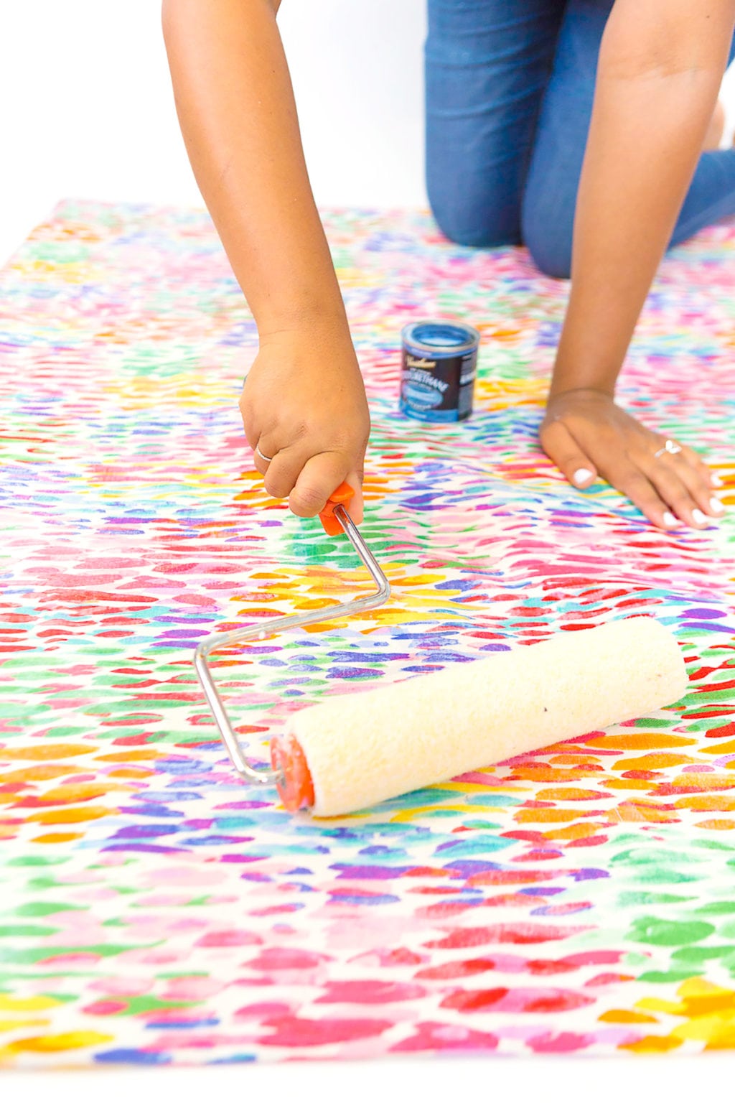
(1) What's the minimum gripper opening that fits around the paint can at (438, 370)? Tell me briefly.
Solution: For the paint can at (438, 370), the width is 9.2 cm.
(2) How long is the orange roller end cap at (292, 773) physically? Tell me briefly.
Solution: The longest measurement of the orange roller end cap at (292, 773) is around 4.6 cm.
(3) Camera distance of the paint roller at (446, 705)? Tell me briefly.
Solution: The paint roller at (446, 705) lies at roughly 103.9 cm from the camera.
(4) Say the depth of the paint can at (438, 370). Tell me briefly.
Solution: The distance from the camera to the paint can at (438, 370) is 146.5 cm.
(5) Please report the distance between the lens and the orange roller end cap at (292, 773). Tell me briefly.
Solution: The z-distance from the camera to the orange roller end cap at (292, 773) is 100.8 cm.
